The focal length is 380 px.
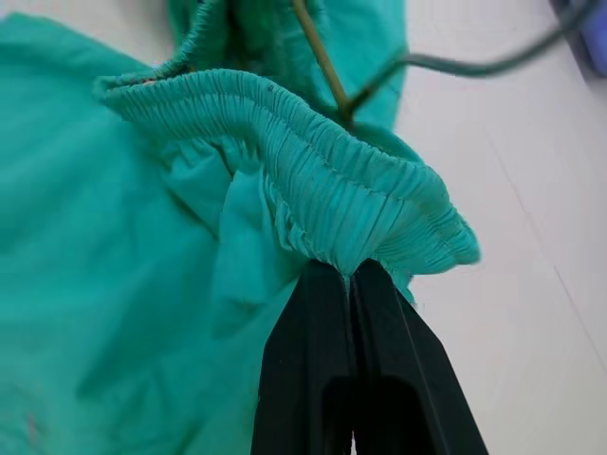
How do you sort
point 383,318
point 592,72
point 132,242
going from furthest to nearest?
point 592,72
point 132,242
point 383,318

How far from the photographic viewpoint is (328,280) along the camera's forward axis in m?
0.077

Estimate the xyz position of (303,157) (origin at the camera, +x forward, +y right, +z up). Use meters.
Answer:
(0.087, 0.001, 0.016)

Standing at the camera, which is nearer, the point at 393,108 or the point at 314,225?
the point at 314,225

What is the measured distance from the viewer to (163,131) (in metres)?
0.125

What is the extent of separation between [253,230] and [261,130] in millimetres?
30

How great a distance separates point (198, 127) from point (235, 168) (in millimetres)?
17

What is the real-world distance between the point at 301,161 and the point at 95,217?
0.096m

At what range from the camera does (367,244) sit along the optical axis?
8.1cm

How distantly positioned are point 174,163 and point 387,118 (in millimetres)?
184

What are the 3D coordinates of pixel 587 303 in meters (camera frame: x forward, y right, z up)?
(0.377, 0.295, -0.079)

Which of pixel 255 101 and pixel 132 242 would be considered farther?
pixel 132 242

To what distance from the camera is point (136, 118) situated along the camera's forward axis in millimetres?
126

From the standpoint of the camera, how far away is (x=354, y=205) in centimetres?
8.1

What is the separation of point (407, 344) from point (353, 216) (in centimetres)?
2.9

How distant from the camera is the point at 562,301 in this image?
0.361 meters

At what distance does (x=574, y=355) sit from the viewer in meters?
0.352

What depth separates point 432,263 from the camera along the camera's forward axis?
4.09 inches

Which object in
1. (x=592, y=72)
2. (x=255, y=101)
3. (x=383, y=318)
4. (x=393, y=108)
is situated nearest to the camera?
(x=383, y=318)

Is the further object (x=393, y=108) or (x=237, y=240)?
(x=393, y=108)

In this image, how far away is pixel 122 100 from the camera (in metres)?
0.124

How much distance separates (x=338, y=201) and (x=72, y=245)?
0.109 m

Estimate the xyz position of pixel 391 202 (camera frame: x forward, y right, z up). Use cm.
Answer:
(8.0, 2.0, 0.5)
